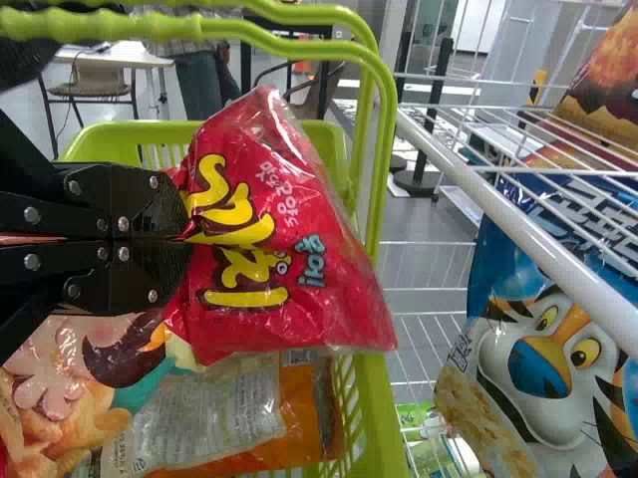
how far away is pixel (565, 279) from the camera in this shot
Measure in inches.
Approx. 5.7 in.
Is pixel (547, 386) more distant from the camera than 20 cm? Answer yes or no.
Yes.
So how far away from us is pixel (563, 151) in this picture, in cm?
Approx. 34.6 cm.
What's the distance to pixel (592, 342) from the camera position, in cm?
Approx. 27.9 cm.
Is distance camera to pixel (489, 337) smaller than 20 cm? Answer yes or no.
No.
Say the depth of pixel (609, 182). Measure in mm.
Approx. 295 mm.
